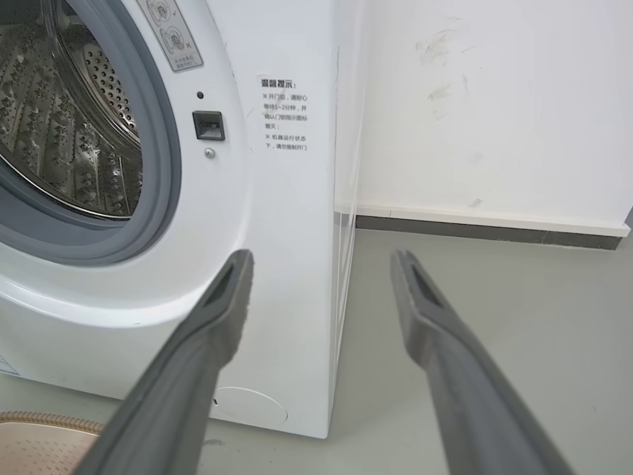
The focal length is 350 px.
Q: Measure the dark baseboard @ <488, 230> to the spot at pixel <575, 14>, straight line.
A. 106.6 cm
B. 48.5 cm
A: B
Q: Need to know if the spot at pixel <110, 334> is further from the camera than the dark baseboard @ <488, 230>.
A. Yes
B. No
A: B
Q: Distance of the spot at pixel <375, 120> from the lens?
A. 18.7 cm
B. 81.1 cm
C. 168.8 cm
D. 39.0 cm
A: B
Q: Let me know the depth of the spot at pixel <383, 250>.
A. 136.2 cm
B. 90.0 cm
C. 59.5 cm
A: B
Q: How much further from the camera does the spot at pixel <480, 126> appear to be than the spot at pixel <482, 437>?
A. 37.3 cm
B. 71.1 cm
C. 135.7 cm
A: B
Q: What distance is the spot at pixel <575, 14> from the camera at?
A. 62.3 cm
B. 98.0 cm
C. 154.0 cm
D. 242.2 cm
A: A
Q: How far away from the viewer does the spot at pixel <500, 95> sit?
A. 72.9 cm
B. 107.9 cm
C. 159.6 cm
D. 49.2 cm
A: A
